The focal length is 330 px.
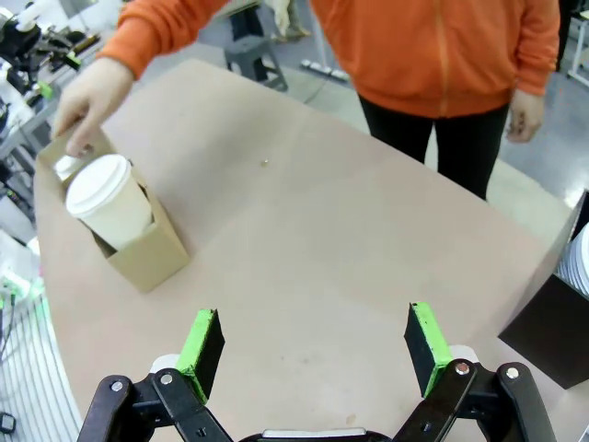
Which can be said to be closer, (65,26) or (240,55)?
(240,55)

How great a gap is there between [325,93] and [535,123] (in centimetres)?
203.2

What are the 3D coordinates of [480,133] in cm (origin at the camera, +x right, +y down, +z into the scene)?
(37.8, -19.2, 59.0)

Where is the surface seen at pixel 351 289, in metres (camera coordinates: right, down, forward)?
(0.065, 0.069, 0.377)

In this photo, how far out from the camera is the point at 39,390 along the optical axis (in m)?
0.516

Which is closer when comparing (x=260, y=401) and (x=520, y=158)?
(x=260, y=401)

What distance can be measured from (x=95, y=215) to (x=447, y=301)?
39.8 cm

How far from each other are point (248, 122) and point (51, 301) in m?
0.495

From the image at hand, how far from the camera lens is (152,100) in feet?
2.619

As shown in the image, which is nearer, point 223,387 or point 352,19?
point 223,387

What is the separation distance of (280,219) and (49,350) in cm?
61.4

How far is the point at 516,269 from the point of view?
33.8 cm

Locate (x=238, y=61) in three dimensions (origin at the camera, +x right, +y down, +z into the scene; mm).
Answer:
(-372, -1123, 2045)

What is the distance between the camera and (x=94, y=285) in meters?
0.467

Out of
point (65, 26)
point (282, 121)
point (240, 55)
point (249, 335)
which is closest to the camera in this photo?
point (249, 335)

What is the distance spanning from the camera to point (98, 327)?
0.418m

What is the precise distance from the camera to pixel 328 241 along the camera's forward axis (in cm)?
42.2

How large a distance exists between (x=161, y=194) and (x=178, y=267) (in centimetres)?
17.3

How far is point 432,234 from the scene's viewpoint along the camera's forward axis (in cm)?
39.4

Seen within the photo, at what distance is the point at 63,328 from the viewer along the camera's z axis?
16.96 inches

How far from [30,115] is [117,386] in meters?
2.285

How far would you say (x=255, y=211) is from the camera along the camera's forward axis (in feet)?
1.576

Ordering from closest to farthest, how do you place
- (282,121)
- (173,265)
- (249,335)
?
(249,335) → (173,265) → (282,121)
